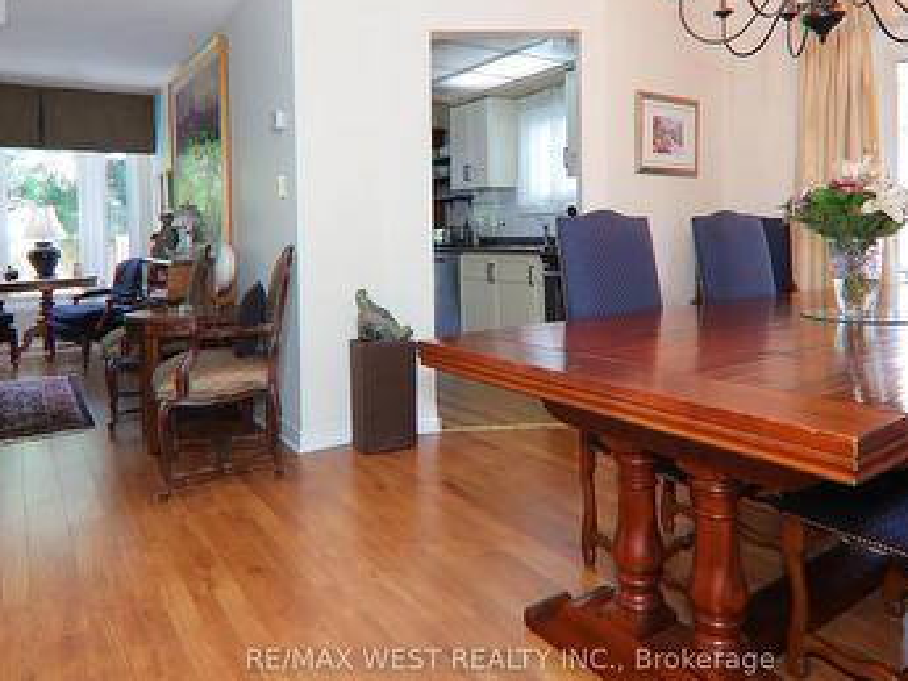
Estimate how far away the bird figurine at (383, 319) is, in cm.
330.1
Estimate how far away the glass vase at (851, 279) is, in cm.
196.3
